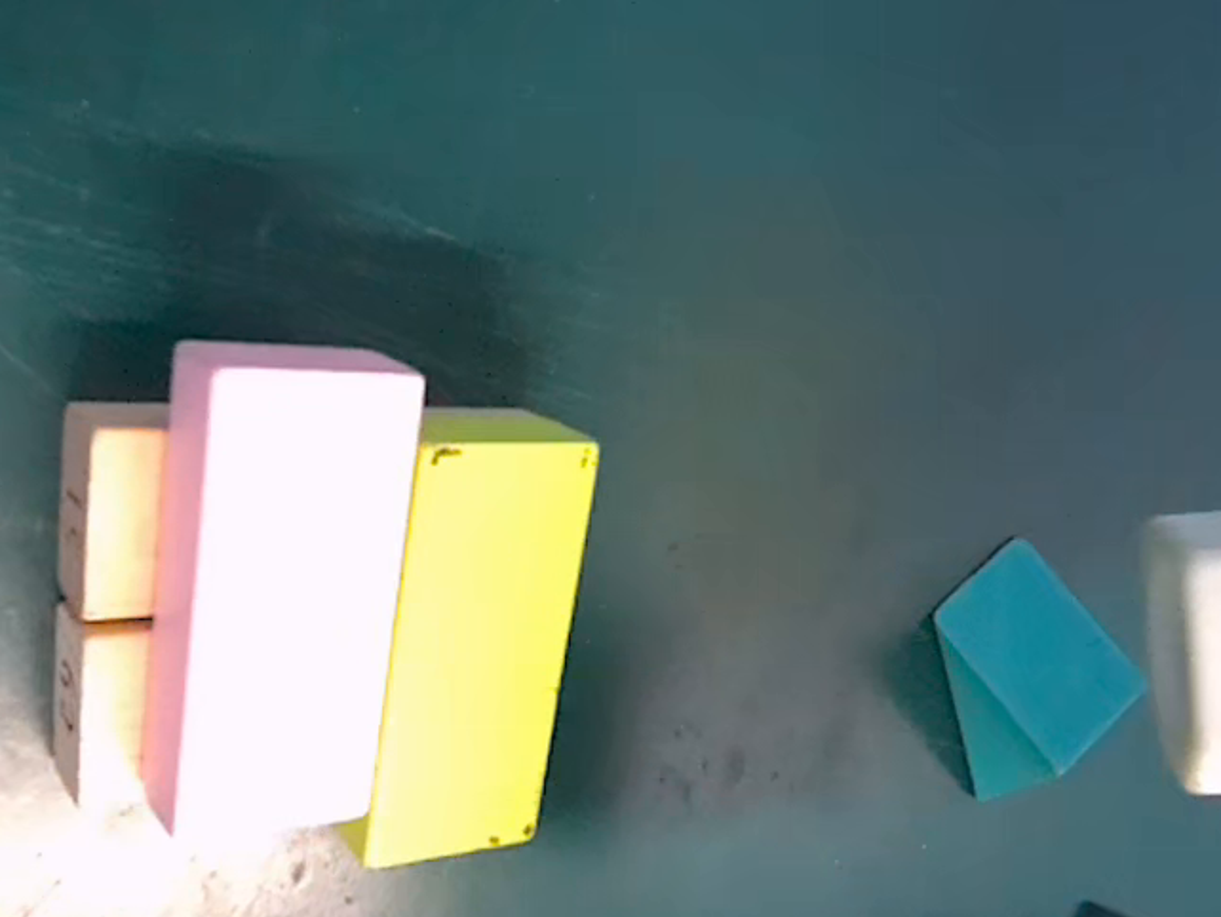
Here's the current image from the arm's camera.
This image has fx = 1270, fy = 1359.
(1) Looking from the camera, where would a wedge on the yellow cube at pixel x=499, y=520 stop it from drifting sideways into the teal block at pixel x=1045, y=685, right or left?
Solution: right
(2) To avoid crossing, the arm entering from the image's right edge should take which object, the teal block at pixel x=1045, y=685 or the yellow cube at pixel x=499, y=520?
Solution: the teal block
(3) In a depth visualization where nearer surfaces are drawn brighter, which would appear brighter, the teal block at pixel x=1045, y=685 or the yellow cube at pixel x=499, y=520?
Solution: the yellow cube
